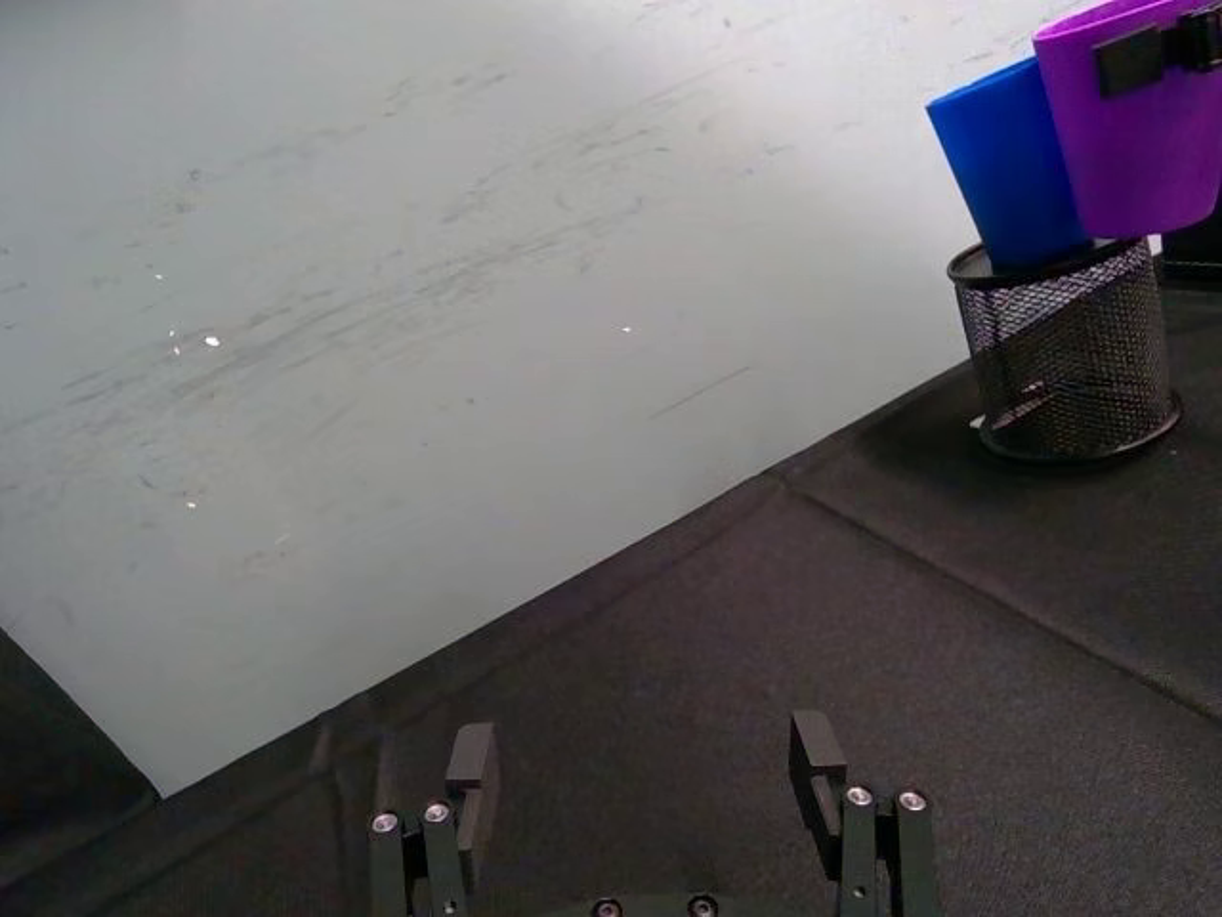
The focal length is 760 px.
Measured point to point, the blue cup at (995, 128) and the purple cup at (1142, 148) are 55 millimetres apart.
